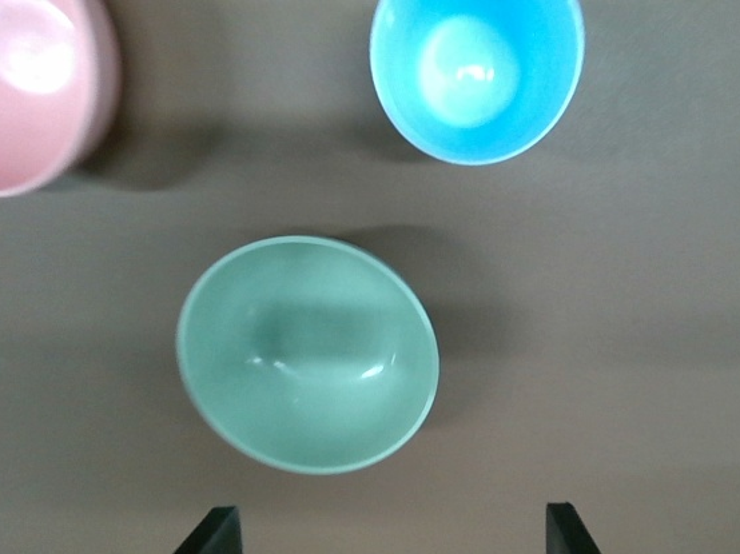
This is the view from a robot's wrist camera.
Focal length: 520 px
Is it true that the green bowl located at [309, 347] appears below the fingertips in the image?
No.
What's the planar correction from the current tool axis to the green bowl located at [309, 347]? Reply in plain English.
Aligning the claw with the green bowl located at [309, 347] in the tool frame takes 63 mm left and 25 mm up.
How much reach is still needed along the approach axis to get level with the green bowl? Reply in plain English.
The forward distance from the fingertips along the gripper's pointing direction to the green bowl is 165 mm.
